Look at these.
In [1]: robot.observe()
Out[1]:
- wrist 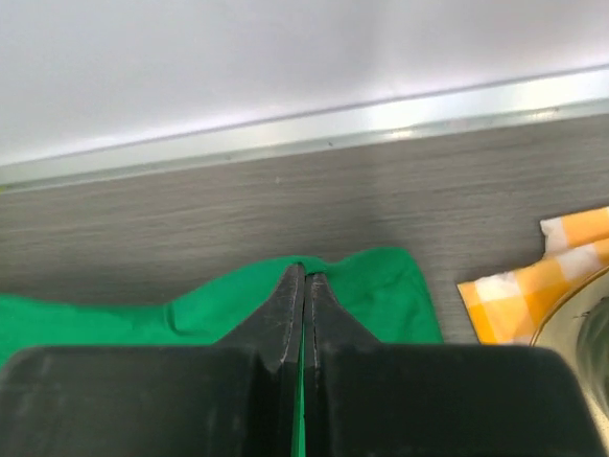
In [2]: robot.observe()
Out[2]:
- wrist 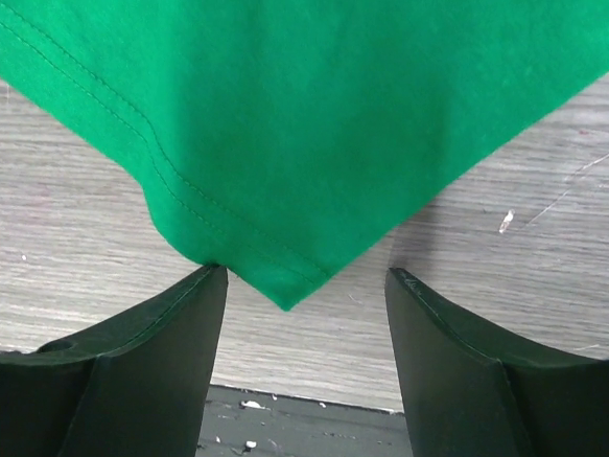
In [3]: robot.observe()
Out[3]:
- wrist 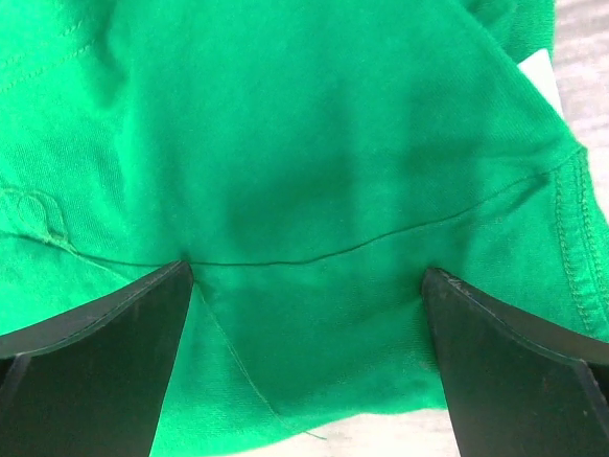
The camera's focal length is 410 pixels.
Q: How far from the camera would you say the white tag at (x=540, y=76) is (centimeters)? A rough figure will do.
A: 13 centimetres, roughly.
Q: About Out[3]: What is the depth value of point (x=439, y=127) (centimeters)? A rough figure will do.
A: It's 14 centimetres away.
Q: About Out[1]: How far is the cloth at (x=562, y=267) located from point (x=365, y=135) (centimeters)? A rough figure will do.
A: About 16 centimetres, straight-line.
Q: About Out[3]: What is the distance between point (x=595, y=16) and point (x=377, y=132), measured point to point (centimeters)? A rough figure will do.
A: approx 8 centimetres
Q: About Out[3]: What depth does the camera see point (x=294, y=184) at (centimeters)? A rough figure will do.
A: Approximately 15 centimetres.
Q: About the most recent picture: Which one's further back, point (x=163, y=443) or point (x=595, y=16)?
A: I think point (x=163, y=443).
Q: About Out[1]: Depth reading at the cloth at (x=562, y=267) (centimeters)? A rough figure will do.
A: 24 centimetres.
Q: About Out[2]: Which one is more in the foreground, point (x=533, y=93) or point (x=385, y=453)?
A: That's point (x=533, y=93).
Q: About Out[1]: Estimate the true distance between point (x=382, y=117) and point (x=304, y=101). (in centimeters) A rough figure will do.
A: About 6 centimetres apart.
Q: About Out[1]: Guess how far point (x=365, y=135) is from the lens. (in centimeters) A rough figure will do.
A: I'd estimate 31 centimetres.
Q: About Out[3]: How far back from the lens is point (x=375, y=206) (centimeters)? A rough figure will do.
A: 15 centimetres or so.
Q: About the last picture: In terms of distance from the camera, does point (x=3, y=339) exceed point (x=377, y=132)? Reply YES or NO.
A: NO
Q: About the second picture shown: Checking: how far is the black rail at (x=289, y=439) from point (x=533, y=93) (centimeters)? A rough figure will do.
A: Straight line: 18 centimetres.
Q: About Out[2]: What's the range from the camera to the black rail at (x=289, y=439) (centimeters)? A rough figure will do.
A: The camera is 20 centimetres from the black rail at (x=289, y=439).
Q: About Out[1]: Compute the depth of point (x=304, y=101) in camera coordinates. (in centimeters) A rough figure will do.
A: Approximately 31 centimetres.
